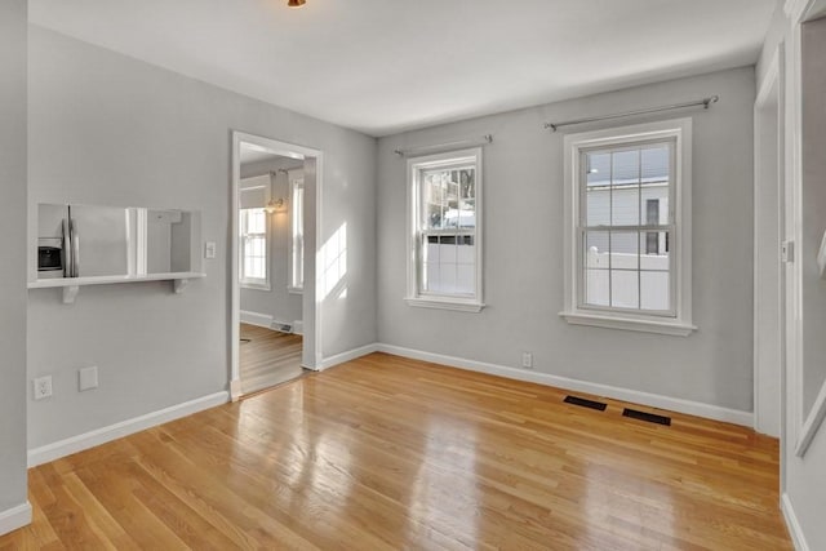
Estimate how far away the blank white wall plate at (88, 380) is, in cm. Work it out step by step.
Edge pixels: (88, 366), (88, 390)
Real size ≈ 14.9 cm
Size in pixels = 390 − 366 = 24 px
Focal length ≈ 430 px
Distance from the camera = focal length × real size ÷ size in pixels = 430 × 14.9 ÷ 24 = 267.0 cm
